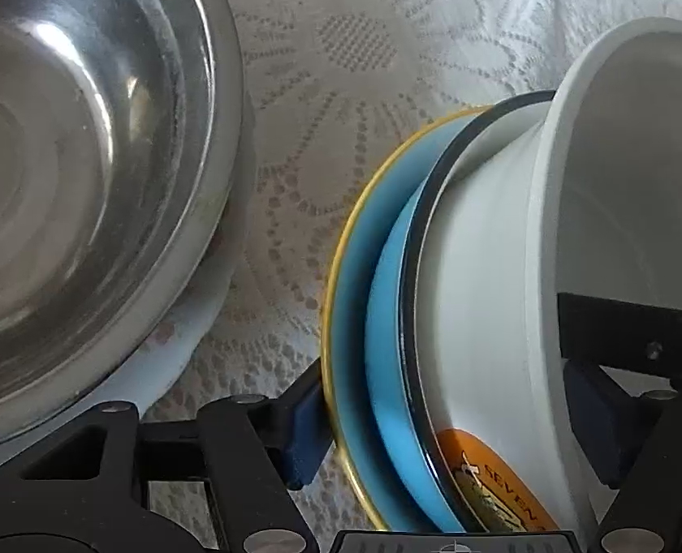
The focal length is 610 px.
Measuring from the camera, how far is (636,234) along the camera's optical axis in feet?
0.582

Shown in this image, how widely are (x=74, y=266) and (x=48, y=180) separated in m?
0.027

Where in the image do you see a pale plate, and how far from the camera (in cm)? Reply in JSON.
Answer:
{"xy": [182, 359], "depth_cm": 13.8}

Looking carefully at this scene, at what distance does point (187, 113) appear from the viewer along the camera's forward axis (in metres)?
0.143

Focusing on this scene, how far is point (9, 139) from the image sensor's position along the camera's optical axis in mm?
162

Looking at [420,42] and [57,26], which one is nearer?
[57,26]

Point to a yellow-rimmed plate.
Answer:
(340, 271)

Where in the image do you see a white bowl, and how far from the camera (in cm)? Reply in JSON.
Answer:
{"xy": [679, 205], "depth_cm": 16.6}

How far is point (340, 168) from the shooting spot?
21.2cm

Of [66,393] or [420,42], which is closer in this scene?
[66,393]

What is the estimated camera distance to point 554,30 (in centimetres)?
27.7

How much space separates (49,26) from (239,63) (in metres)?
0.080

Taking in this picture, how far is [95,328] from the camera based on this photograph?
0.117 m

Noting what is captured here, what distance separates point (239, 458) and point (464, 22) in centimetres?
23.1

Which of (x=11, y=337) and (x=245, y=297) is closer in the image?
(x=11, y=337)

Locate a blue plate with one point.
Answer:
(389,335)

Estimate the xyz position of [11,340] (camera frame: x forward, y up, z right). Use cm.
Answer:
(14.8, -1.9, -9.0)

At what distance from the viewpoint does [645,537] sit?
0.060m

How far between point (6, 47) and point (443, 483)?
0.177 meters

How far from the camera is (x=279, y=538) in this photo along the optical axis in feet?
0.225

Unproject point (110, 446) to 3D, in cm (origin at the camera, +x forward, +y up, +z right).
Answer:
(8.6, -2.6, -3.6)
